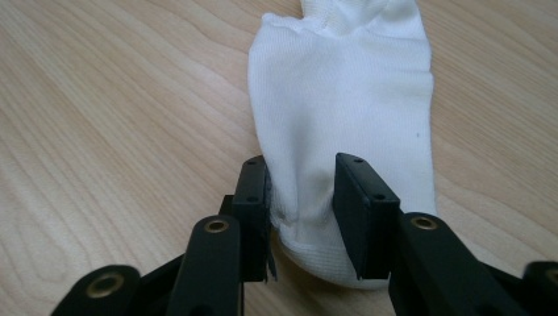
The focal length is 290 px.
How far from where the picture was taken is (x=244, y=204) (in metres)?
0.069

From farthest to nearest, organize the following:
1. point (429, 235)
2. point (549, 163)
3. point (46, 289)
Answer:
point (549, 163) → point (46, 289) → point (429, 235)

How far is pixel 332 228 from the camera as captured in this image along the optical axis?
9.2 centimetres

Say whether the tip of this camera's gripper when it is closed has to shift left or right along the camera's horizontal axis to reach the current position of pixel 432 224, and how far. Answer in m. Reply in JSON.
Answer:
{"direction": "right", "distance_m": 0.027}

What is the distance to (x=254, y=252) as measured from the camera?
72 mm

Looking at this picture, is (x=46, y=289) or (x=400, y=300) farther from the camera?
(x=46, y=289)

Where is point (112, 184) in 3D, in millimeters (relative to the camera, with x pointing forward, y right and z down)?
(112, -65, 10)

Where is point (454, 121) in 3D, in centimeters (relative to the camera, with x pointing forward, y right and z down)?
(13.1, 8.2, -1.7)

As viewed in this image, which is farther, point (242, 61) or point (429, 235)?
point (242, 61)

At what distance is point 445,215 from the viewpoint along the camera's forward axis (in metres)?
0.113

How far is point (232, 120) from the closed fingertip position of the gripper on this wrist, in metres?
0.041

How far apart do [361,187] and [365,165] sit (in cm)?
1.4

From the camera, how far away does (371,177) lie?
7.9 centimetres

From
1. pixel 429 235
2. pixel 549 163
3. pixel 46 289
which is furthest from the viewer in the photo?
pixel 549 163

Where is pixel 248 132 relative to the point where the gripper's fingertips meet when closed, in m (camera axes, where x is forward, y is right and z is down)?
(0.012, -0.022, -0.020)

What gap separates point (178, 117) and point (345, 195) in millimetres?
82

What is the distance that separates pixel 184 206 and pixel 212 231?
0.049 meters

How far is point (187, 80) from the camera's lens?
0.135 metres

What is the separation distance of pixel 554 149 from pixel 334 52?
4.25 inches

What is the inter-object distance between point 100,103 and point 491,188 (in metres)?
0.173

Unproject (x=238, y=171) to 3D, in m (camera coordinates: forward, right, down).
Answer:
(0.117, -0.016, 0.005)

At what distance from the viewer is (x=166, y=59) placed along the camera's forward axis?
139mm

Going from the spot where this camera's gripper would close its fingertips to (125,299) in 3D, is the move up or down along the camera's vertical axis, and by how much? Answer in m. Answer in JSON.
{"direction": "down", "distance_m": 0.017}

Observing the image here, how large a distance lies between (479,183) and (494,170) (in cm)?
1.0

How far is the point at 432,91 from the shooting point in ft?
0.419

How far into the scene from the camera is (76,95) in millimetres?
129

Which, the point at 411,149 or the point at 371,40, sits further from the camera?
the point at 371,40
